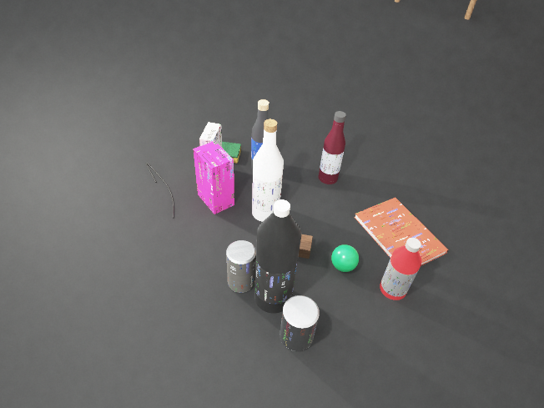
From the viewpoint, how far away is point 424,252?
1.109 metres

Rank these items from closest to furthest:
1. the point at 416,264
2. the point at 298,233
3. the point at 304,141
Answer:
1. the point at 298,233
2. the point at 416,264
3. the point at 304,141

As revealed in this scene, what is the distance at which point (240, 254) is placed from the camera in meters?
0.942

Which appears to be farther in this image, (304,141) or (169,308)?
(304,141)

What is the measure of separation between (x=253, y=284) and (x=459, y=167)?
80.4 centimetres

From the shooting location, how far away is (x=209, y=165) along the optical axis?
106.9 cm

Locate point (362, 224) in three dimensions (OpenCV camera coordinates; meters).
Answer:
(0.249, 0.055, 1.179)

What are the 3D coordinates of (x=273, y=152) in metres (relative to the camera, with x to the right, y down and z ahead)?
(0.003, -0.123, 1.024)

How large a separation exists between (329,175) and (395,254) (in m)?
0.382

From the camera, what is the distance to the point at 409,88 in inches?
67.17

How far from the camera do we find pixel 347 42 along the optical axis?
1.955 m

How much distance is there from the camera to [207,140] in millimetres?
1155

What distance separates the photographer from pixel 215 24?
201.6 cm

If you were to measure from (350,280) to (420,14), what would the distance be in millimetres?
1765

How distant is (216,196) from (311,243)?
280 millimetres

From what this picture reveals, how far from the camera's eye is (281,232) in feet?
2.638

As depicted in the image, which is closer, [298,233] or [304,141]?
[298,233]
